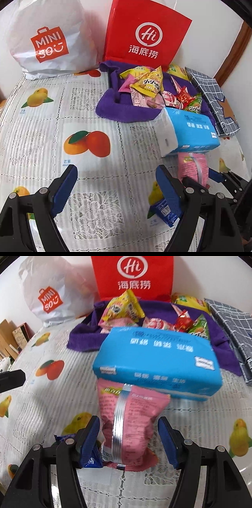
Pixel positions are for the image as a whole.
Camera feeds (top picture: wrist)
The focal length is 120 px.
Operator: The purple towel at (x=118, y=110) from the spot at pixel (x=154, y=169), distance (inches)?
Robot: Best guess: 5.0 inches.
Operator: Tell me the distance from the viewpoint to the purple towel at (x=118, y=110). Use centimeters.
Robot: Estimated at 22.5 centimeters.
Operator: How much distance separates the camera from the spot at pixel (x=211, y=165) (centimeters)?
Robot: It's 24.9 centimeters away.
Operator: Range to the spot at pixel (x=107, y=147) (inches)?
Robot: About 8.1 inches.
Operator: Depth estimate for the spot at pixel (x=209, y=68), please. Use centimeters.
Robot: Looks like 51.8 centimeters.
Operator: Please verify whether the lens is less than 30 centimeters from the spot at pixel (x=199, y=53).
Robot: nope
